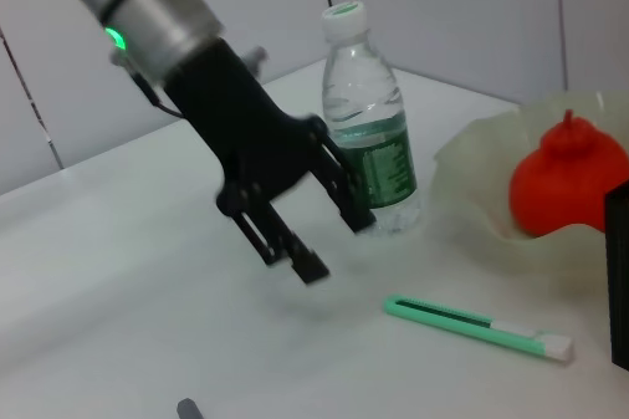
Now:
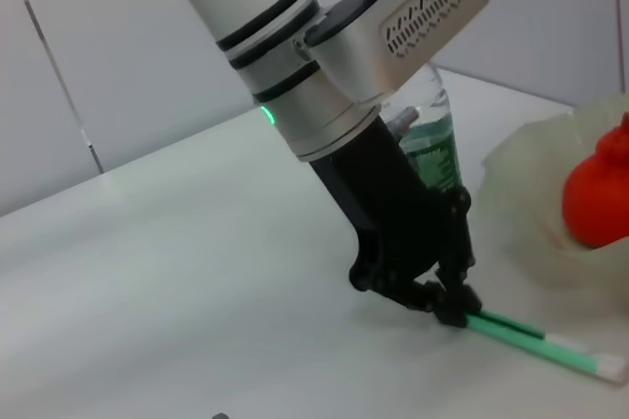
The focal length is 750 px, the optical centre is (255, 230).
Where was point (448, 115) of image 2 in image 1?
[401, 111]
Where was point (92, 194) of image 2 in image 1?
[53, 190]
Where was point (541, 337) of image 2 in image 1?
[487, 324]
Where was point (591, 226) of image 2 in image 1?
[535, 217]
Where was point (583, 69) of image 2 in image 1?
[529, 68]
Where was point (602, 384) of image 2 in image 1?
[545, 363]
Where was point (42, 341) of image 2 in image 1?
[7, 334]
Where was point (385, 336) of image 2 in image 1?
[344, 322]
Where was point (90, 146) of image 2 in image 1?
[49, 142]
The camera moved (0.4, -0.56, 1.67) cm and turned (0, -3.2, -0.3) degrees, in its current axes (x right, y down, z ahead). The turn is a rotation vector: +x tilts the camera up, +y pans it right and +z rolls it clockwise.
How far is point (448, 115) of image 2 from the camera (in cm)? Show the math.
Same point in image 1: (401, 111)
Lens distortion: small
With the camera's turn undone = (401, 111) rotated by (0, 3.2, 0.3) degrees = (446, 110)
Parallax in y = 110 - 115 = -5 px, too small to triangulate
Depth by eye ≈ 53.7 cm
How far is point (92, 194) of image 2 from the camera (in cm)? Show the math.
Same point in image 1: (53, 190)
Lens distortion: small
With the camera's turn undone = (53, 190) rotated by (0, 3.2, 0.3) degrees = (98, 190)
Parallax in x = 98 - 92 = 6 px, too small to triangulate
Depth by eye ≈ 86.1 cm
